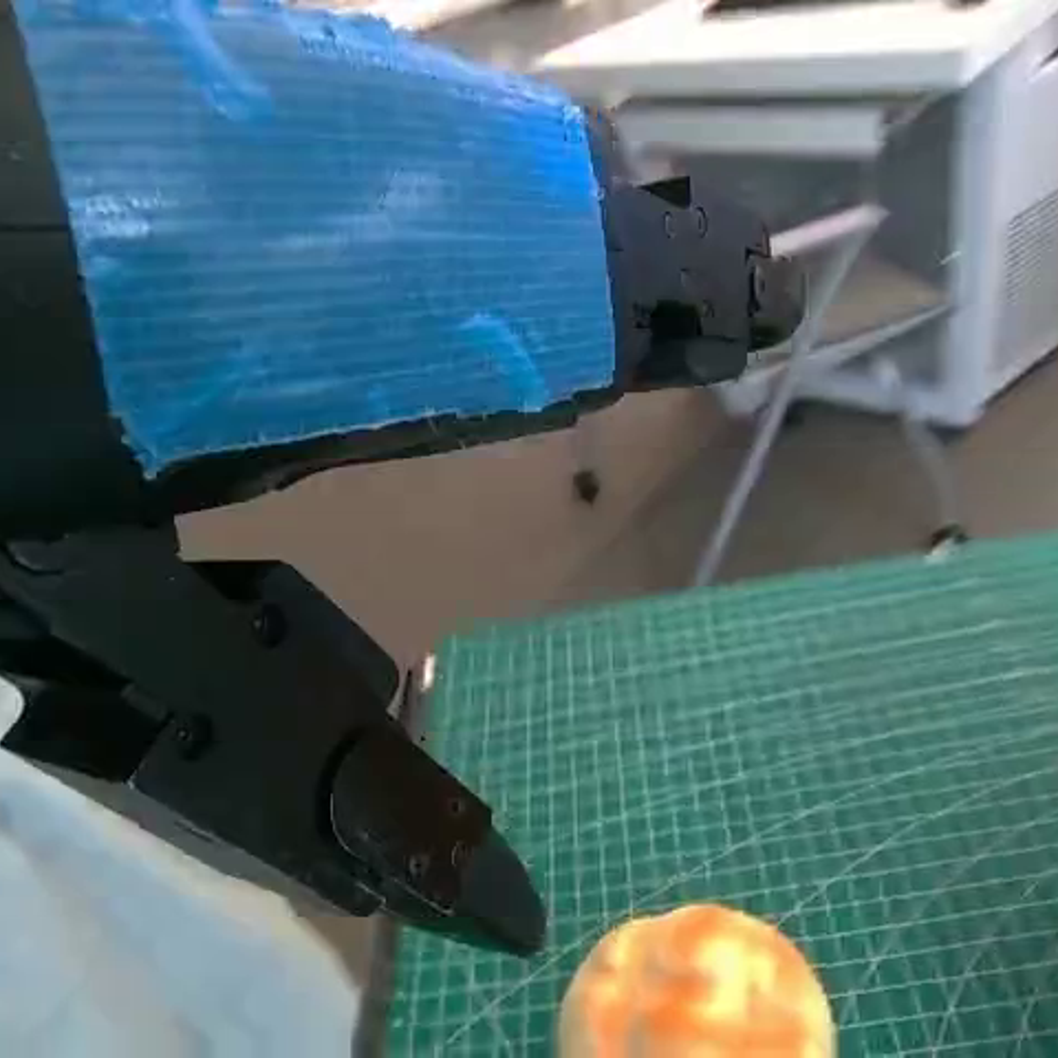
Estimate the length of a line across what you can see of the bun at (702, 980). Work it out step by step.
Actual size ≈ 7.3 cm
Edge pixels: (571, 980), (818, 980)
Size in pixels = 818 - 571 = 247 px
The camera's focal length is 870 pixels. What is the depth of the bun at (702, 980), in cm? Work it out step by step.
Depth = focal length × actual size / size in pixels = 870 × 7.3 / 247 = 25.7 cm
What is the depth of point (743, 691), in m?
0.375
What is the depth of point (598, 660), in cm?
40.4
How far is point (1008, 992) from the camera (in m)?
0.264
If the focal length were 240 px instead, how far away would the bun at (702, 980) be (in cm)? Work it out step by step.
Depth = focal length × actual size / size in pixels = 240 × 7.3 / 247 = 7.1 cm
